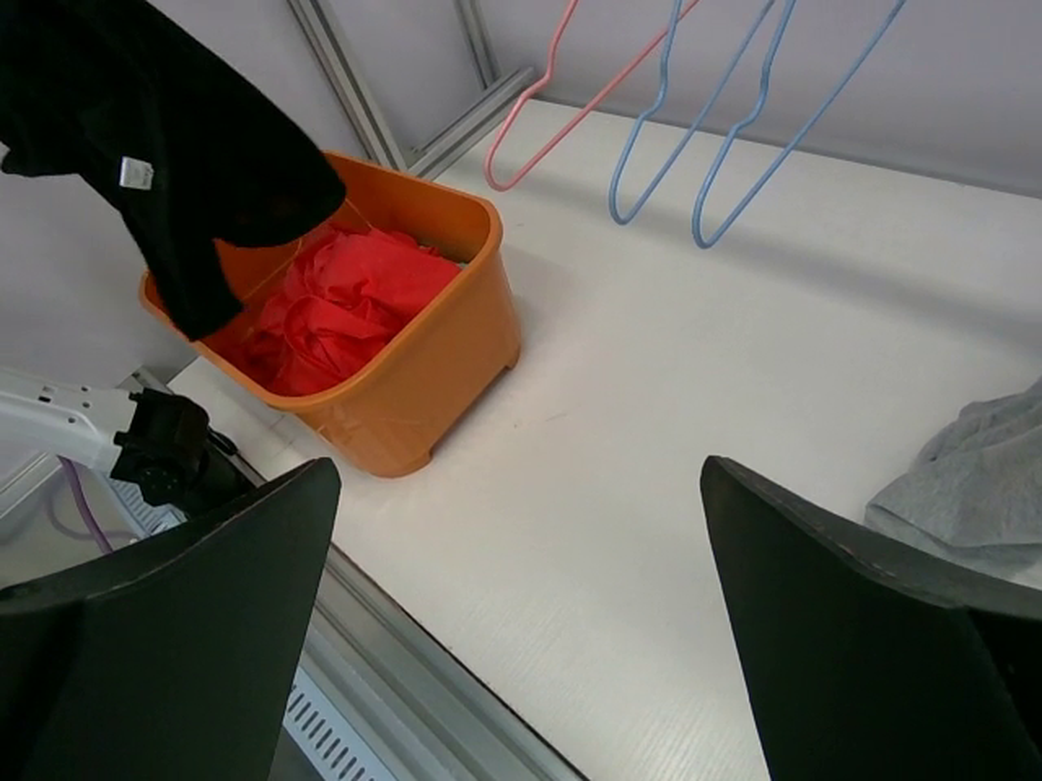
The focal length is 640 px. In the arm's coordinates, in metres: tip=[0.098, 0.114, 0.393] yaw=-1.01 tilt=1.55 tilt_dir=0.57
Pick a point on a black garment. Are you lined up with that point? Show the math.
Black garment: pixel (106, 82)
Going straight down, the gripper lands at: (661, 751)
Offset right in the image ≈ -0.281 m
Offset up in the image ≈ 0.339 m
Image right, in the arm's axes = (cos(yaw), sin(yaw)) = (cos(-1.01), sin(-1.01)) = (0.532, -0.847)
Image up, in the arm's axes = (-sin(yaw), cos(yaw)) = (0.847, 0.532)
Move = offset right × image right + offset up × image up = -0.281 × (0.532, -0.847) + 0.339 × (0.847, 0.532) = (0.138, 0.418) m
Target = tip + move = (0.098, 0.114) + (0.138, 0.418) = (0.236, 0.532) m
Distance to move = √(0.138² + 0.418²) = 0.440 m
Lined up (within 0.02 m)? 0.440 ≥ 0.02, so no
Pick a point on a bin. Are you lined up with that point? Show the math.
Bin: pixel (385, 415)
Going straight down, the gripper lands at: (661, 751)
Offset right in the image ≈ -0.195 m
Offset up in the image ≈ 0.251 m
Image right, in the arm's axes = (cos(yaw), sin(yaw)) = (cos(-1.01), sin(-1.01)) = (0.532, -0.847)
Image up, in the arm's axes = (-sin(yaw), cos(yaw)) = (0.847, 0.532)
Move = offset right × image right + offset up × image up = -0.195 × (0.532, -0.847) + 0.251 × (0.847, 0.532) = (0.109, 0.299) m
Target = tip + move = (0.098, 0.114) + (0.109, 0.299) = (0.207, 0.413) m
Distance to move = √(0.109² + 0.299²) = 0.318 m
Lined up (within 0.02 m)? 0.318 ≥ 0.02, so no
